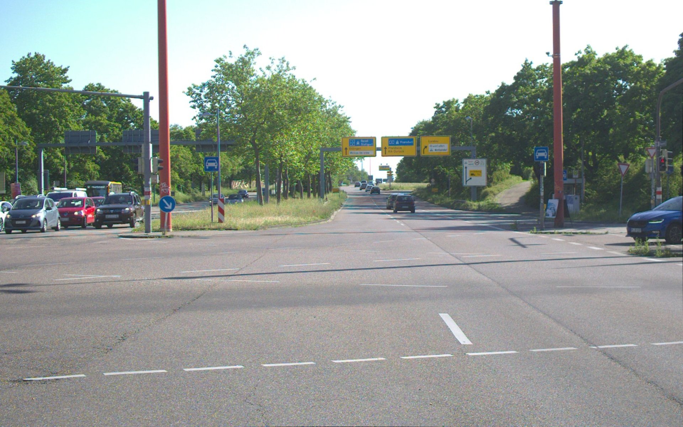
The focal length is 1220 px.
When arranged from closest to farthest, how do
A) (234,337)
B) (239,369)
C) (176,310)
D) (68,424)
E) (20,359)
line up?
(68,424) < (239,369) < (20,359) < (234,337) < (176,310)

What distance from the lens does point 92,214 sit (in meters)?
57.0

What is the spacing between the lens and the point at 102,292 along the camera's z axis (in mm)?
18655

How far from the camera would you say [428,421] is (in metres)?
8.43

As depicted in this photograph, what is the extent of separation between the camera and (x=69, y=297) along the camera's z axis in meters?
18.0

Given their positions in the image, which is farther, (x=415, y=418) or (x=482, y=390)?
(x=482, y=390)

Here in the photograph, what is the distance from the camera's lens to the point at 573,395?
9.68 meters

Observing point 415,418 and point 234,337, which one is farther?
point 234,337

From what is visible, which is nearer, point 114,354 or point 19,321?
point 114,354

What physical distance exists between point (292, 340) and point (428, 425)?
15.4 ft

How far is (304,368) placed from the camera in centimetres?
1103

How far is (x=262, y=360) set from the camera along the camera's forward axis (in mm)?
11456

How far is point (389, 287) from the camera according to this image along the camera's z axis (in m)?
19.9

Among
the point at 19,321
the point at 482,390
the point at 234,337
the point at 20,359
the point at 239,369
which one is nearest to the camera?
the point at 482,390

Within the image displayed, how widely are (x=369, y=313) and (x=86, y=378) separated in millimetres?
5768

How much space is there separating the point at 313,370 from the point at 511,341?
2.90 m

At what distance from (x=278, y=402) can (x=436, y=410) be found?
123 centimetres

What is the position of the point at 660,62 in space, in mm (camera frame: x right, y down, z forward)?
(18852, -8549, 71553)

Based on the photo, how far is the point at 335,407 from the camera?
902 centimetres

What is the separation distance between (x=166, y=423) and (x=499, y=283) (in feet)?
42.1

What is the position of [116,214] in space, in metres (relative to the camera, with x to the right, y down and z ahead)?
(-9.87, 0.25, 54.13)

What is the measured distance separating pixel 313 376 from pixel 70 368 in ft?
7.29

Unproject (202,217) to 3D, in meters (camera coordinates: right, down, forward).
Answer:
(-5.82, 0.36, 52.04)
